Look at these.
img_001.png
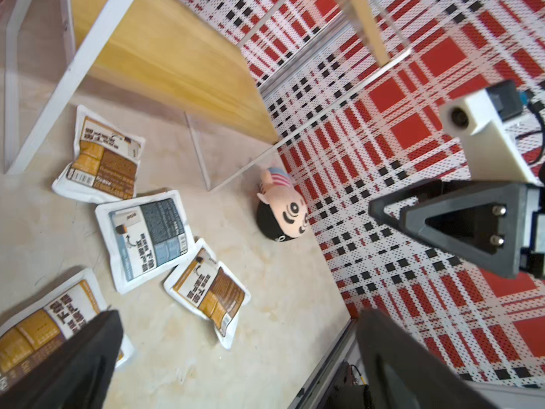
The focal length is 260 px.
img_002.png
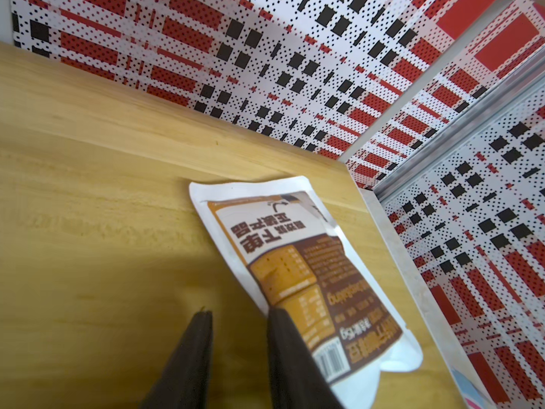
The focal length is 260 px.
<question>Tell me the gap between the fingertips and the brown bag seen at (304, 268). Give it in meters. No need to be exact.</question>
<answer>0.04 m.</answer>
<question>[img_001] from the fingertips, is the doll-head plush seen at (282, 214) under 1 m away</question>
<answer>yes</answer>
